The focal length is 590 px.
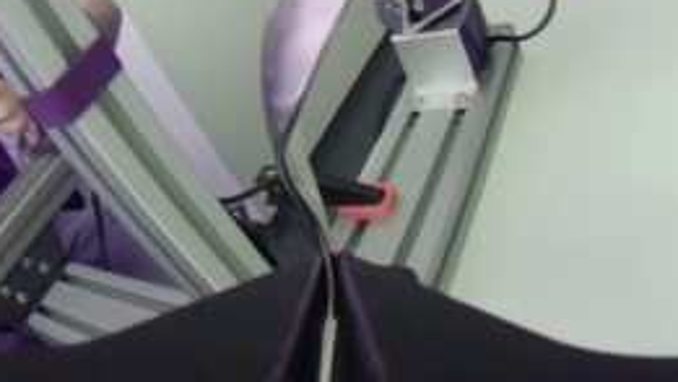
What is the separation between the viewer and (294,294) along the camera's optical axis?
0.268 feet

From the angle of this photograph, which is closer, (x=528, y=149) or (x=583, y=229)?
(x=583, y=229)

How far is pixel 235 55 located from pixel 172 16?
0.249m

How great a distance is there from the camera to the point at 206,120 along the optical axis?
156.3 centimetres

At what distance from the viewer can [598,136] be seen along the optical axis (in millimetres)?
422

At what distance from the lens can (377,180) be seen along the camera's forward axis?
17.16 inches

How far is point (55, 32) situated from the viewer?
180 mm

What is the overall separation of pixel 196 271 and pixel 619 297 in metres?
0.243

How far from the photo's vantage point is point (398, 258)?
1.233 ft

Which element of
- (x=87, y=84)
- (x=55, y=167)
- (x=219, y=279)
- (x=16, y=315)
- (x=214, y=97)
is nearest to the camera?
(x=87, y=84)

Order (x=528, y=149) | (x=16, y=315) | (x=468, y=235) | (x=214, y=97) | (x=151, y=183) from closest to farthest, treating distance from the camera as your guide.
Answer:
(x=151, y=183), (x=468, y=235), (x=528, y=149), (x=16, y=315), (x=214, y=97)

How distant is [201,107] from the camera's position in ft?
5.063

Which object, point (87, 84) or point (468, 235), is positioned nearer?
point (87, 84)

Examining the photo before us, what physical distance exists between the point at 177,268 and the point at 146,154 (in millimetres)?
57

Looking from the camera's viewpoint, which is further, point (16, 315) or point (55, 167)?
point (55, 167)

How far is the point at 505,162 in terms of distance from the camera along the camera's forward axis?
17.62 inches

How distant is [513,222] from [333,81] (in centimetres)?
157.4

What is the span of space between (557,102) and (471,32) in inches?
3.79

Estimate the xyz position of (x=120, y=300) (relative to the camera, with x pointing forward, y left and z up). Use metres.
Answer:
(0.471, 0.183, -0.096)

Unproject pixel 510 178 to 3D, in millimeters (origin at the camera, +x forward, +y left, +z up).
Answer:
(434, -129, 8)

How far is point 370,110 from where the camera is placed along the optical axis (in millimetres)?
1877

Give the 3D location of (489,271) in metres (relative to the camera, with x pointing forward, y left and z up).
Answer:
(0.382, -0.099, -0.055)

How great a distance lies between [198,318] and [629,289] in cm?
32.3
